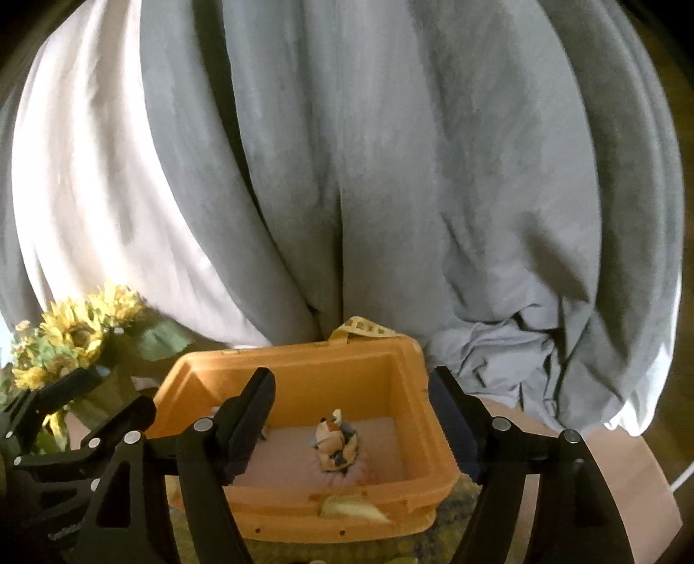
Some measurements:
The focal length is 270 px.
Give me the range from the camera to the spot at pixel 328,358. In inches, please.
11.8 inches
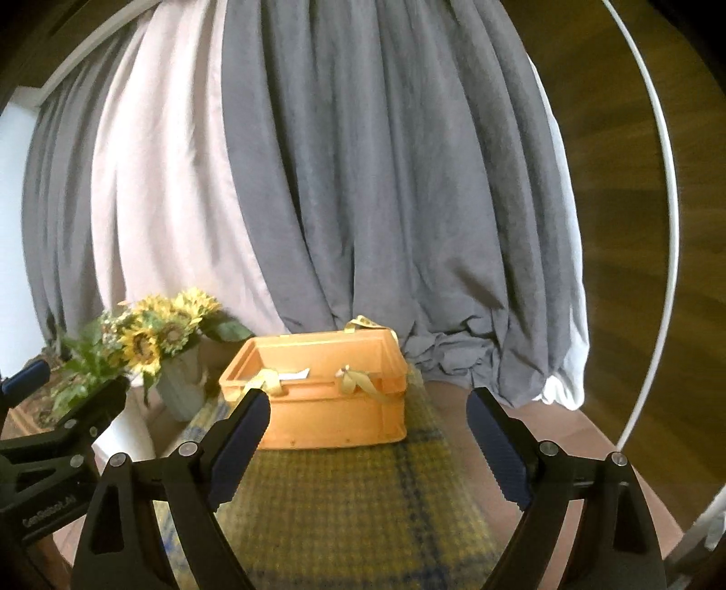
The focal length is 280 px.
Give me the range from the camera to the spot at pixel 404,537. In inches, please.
10.3 inches
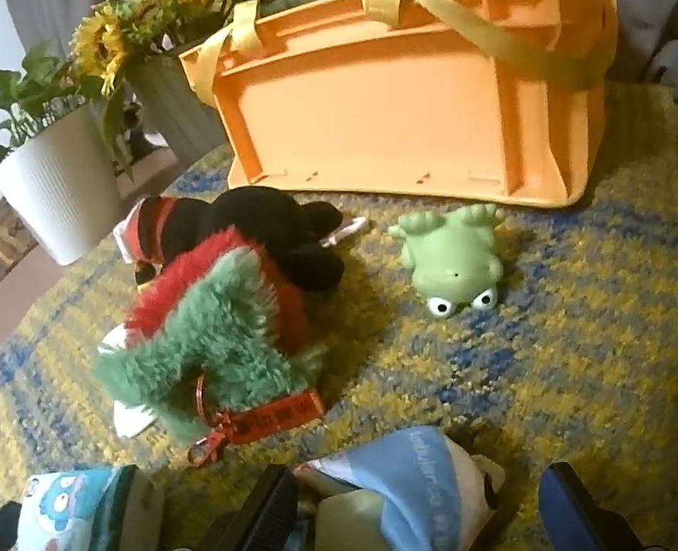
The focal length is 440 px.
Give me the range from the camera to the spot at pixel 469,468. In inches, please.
4.1 inches
